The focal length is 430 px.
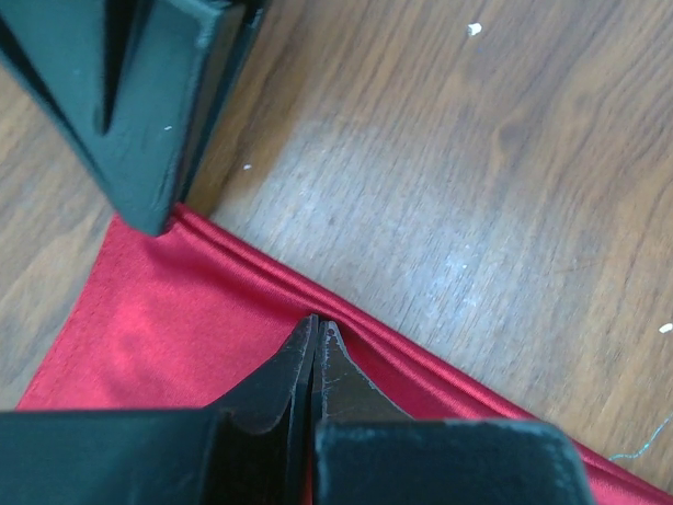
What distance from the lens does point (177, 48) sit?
10.2cm

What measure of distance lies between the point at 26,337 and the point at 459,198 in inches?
6.68

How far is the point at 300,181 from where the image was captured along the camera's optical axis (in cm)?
16.3

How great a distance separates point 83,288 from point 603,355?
0.655 feet

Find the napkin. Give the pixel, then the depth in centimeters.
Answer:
[150, 334], 15.4 centimeters

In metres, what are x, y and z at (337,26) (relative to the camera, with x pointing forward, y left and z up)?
(0.167, 0.000, 0.088)

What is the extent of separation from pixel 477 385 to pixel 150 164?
13.4 centimetres

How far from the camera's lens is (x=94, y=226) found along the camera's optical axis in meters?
0.159

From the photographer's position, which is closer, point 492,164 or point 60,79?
point 60,79

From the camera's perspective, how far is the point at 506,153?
0.167 meters

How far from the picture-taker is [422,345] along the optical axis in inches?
6.34

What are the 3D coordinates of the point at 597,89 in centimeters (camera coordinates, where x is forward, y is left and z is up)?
(16.9, -10.5, 6.6)

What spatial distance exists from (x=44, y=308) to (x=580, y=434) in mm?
208

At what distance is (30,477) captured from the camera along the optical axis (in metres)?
0.030

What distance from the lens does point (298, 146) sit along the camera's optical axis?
0.537 ft

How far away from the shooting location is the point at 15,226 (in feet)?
0.518

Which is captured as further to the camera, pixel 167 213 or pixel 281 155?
pixel 281 155

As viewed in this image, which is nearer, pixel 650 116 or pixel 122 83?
pixel 122 83
